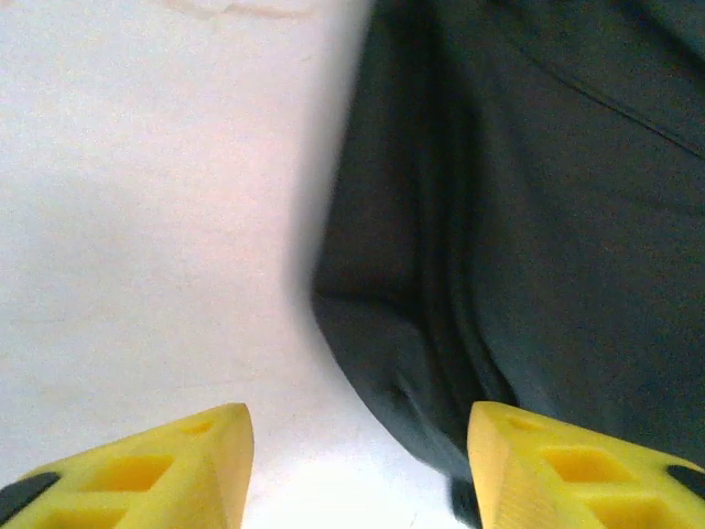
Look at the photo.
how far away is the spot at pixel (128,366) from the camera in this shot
Close to 12.6 centimeters.
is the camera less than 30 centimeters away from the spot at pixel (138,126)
Yes
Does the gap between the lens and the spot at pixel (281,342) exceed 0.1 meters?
Yes
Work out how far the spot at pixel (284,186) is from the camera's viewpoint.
About 14.6 centimeters.
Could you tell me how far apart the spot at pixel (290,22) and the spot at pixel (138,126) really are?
~6.1 centimeters
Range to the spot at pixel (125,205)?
It's 12.2 centimeters away.
